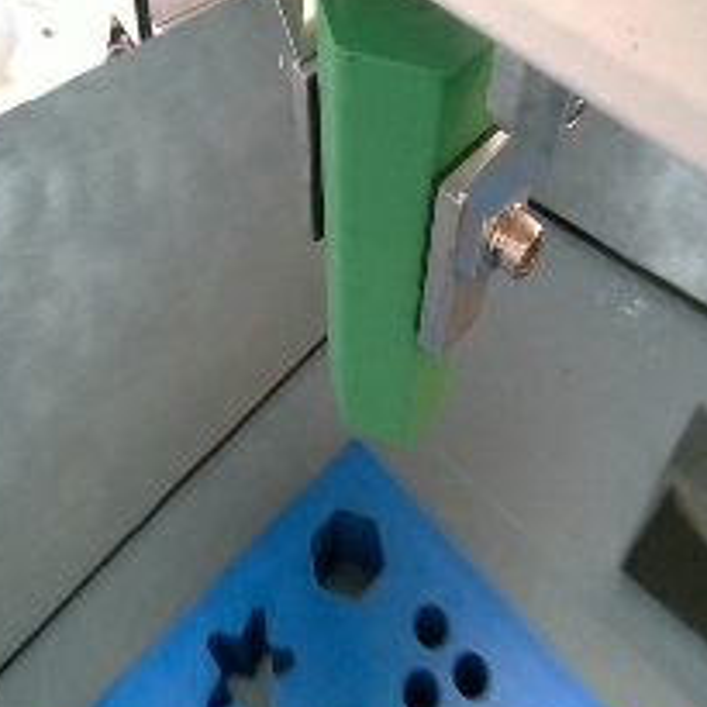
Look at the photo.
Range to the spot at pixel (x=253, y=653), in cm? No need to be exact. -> Approximately 29 centimetres.
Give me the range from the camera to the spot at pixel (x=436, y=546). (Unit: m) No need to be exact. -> Approximately 0.30 metres.
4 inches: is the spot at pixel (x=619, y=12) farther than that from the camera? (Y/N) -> N
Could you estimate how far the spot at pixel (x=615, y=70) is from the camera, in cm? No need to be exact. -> It's roughly 7 centimetres from the lens.
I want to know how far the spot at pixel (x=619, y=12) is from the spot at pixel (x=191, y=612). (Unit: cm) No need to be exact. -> It's about 28 centimetres.
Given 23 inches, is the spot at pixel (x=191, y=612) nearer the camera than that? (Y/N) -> Y
